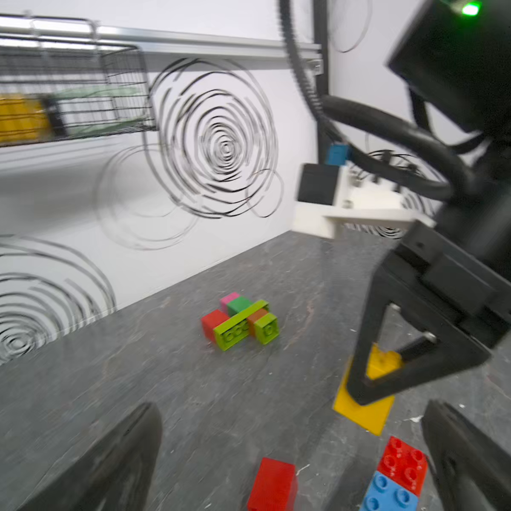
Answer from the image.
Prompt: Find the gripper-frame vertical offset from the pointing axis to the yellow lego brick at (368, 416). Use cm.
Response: 7.7 down

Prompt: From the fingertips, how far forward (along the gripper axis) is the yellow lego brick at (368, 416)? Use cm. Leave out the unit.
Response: 5.7

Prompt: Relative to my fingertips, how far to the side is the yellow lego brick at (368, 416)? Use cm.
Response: 4.9 right

